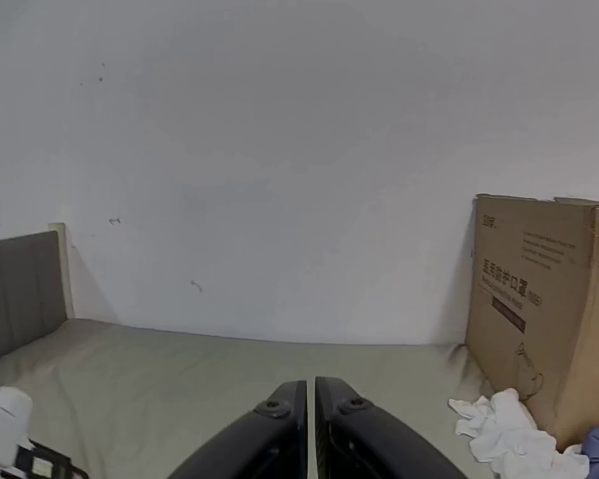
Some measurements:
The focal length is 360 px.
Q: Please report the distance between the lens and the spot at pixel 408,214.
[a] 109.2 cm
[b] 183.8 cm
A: a
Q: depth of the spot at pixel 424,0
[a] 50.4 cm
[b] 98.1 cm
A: b
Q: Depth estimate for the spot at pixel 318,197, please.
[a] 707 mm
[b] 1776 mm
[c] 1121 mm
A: c
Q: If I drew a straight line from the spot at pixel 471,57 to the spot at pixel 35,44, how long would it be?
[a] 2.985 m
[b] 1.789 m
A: b
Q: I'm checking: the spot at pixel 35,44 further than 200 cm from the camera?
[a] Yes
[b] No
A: b
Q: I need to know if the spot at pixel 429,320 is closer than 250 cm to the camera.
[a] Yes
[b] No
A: a
